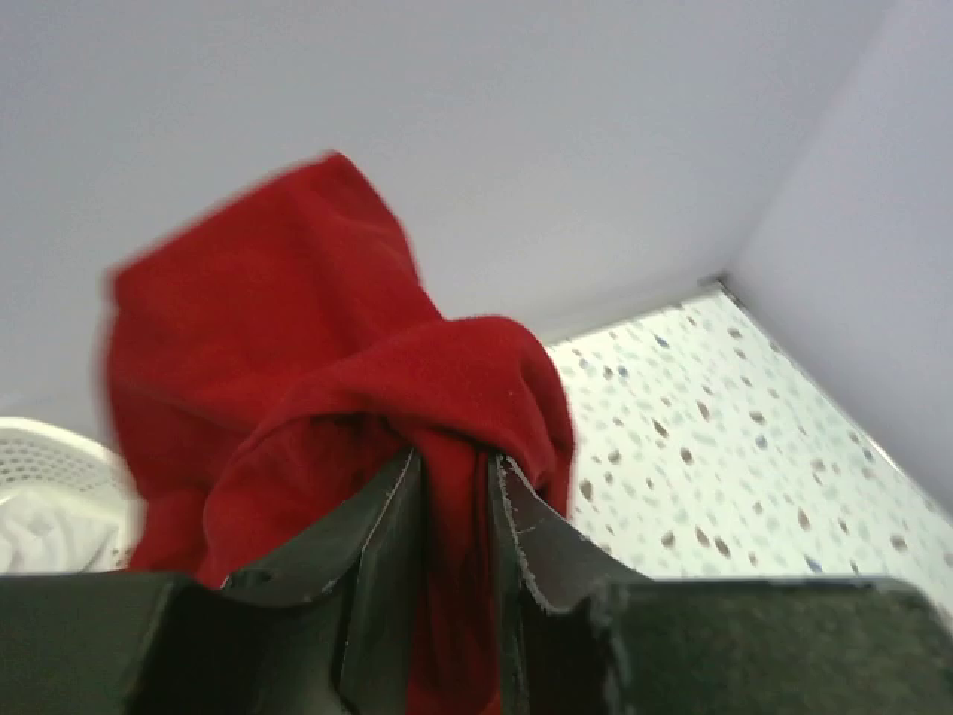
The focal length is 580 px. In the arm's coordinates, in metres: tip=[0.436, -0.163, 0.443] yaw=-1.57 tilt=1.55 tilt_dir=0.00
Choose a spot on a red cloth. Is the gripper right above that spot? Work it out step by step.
Red cloth: at (283, 350)
Spot straight below the gripper: (454, 458)
Offset right in the image ≈ -0.050 m
Offset up in the image ≈ 0.035 m
Image right, in the arm's axes = (cos(yaw), sin(yaw)) = (cos(-1.57), sin(-1.57)) = (0.001, -1.000)
Image up, in the arm's axes = (-sin(yaw), cos(yaw)) = (1.000, 0.001)
Move = offset right × image right + offset up × image up = -0.050 × (0.001, -1.000) + 0.035 × (1.000, 0.001) = (0.035, 0.050) m
New position = tip + move = (0.436, -0.163) + (0.035, 0.050) = (0.471, -0.113) m
Distance to move = √(0.035² + 0.050²) = 0.061 m
Lined up (within 0.02 m)? 0.061 ≥ 0.02, so no
